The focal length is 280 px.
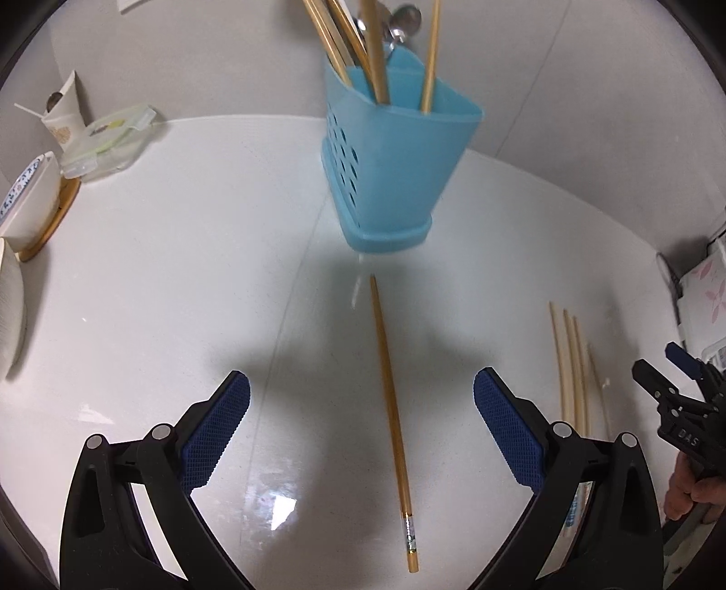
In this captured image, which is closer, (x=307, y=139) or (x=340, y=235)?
(x=340, y=235)

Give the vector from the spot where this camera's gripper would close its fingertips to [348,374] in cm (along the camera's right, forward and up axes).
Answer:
(-0.8, 6.1, -1.9)

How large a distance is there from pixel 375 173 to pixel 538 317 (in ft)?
0.649

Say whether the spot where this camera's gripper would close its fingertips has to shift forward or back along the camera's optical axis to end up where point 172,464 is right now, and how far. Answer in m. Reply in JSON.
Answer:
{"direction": "back", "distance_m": 0.077}

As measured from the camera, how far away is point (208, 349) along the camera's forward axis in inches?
7.36

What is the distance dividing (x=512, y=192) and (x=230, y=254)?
327 millimetres

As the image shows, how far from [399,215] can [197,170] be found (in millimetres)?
244

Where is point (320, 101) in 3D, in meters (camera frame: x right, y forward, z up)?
(-0.051, 0.292, 0.252)

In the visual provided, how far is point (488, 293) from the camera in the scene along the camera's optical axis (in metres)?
0.231

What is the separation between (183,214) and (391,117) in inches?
9.00

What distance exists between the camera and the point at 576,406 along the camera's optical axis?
192 millimetres

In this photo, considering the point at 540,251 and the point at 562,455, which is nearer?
the point at 562,455

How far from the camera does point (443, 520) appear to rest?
0.150m

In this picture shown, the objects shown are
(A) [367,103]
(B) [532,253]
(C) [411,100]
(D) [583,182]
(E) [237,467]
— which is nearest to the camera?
(A) [367,103]

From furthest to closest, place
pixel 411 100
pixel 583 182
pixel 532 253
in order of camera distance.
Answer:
pixel 583 182, pixel 532 253, pixel 411 100

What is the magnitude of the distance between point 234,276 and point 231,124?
0.832 feet

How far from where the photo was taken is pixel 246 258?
0.726 feet

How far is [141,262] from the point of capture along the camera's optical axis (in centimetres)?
20.9

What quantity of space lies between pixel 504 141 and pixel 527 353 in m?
0.269

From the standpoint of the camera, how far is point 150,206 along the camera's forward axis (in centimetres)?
23.7

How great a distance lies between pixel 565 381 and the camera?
0.202 m

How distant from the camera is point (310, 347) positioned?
7.75 inches

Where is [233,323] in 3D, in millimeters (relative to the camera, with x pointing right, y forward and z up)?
(-96, 197, -19)

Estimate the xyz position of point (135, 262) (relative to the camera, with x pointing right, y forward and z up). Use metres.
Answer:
(-0.221, 0.208, 0.035)

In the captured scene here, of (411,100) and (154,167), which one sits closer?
(411,100)

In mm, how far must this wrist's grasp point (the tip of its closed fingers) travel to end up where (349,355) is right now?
67

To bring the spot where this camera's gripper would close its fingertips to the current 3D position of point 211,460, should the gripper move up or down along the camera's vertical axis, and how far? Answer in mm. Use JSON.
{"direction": "down", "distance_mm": 17}
